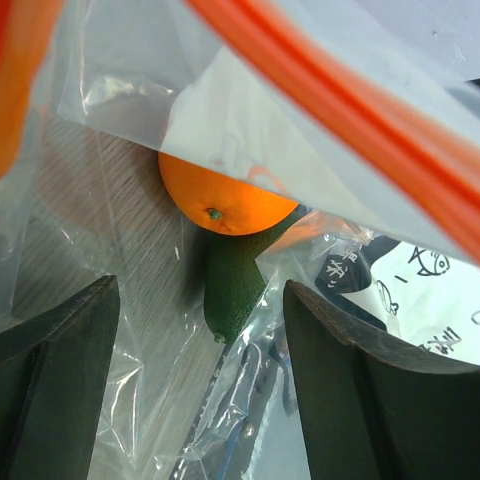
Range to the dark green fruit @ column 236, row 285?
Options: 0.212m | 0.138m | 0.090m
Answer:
0.212m
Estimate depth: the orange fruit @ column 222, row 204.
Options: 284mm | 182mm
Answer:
182mm
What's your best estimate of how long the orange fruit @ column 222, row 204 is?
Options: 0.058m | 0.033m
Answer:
0.058m
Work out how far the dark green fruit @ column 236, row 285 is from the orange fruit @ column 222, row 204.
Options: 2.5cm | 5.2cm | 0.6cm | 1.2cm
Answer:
5.2cm
